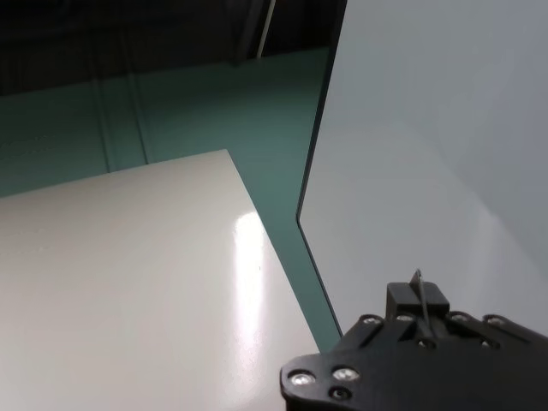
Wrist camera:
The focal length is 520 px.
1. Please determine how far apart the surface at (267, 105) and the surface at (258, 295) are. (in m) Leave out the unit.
0.98
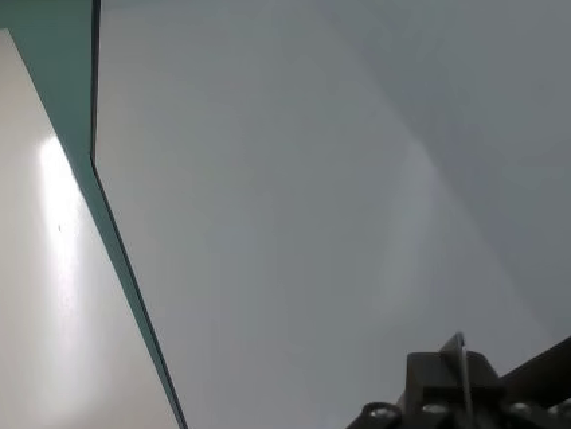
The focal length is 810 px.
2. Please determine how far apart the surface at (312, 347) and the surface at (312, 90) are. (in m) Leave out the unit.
0.15
